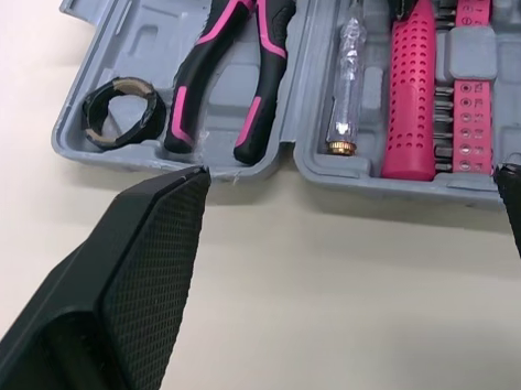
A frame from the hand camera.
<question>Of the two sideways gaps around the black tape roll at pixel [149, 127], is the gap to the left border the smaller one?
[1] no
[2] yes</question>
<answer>[2]</answer>
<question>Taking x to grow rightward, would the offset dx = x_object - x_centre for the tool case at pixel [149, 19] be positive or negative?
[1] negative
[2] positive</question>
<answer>[1]</answer>
